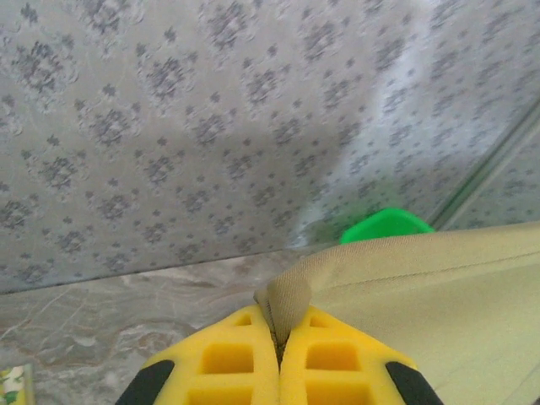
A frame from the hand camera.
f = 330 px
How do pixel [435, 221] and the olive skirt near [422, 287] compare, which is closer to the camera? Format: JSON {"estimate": "olive skirt near [422, 287]"}
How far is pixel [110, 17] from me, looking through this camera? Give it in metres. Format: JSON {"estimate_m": 0.301}
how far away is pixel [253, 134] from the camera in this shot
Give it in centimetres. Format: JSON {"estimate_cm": 46.1}
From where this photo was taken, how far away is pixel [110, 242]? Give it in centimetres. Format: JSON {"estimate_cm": 50.6}
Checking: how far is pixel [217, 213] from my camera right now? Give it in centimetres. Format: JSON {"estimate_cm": 55.1}
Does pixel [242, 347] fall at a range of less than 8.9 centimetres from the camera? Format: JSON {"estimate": true}
